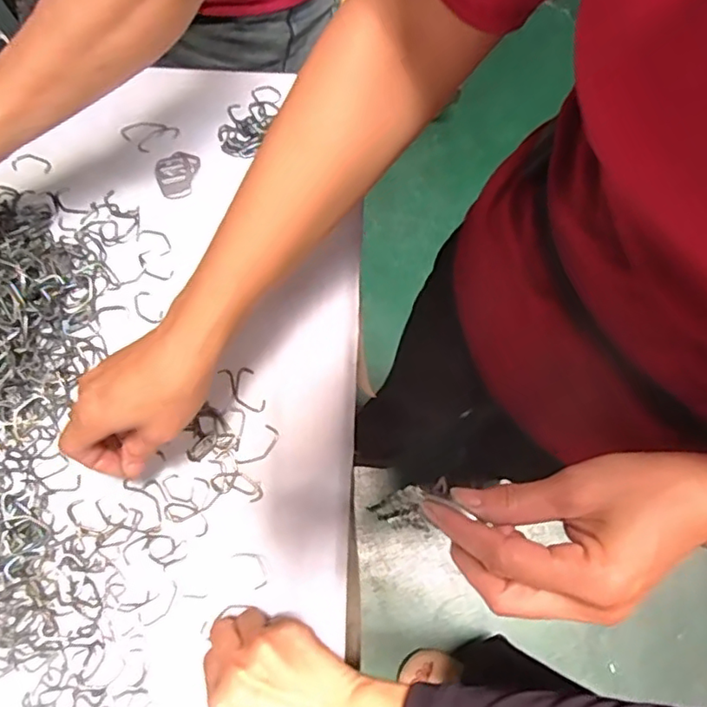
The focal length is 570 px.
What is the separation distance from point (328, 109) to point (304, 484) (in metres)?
0.259

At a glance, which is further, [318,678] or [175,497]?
[175,497]

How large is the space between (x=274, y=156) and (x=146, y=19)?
143 millimetres

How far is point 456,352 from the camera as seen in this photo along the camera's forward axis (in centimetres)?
114.1

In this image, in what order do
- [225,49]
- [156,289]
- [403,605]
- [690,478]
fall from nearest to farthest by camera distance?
[690,478], [156,289], [225,49], [403,605]

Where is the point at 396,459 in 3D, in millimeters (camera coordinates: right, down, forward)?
(87, 218, 1170)

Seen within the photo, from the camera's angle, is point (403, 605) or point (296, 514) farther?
point (403, 605)

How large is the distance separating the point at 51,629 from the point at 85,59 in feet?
1.248

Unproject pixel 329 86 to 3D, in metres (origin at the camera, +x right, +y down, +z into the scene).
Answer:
(-0.013, -0.142, 0.308)

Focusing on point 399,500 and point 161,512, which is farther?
point 399,500

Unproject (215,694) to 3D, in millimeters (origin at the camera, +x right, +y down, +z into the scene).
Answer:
(-78, 194, 321)

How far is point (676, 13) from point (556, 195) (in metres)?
0.156

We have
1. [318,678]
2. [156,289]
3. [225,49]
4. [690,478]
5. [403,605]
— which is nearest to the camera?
[690,478]

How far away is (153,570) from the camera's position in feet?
1.339

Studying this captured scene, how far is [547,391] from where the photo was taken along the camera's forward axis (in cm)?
36.2

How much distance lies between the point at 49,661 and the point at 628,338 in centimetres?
42.6

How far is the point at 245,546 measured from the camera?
1.362 ft

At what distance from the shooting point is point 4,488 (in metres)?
0.424

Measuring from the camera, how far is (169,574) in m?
0.406

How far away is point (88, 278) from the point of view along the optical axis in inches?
18.65

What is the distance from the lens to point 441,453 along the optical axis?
3.719 feet

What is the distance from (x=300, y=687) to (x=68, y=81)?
15.70 inches

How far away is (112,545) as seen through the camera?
413mm
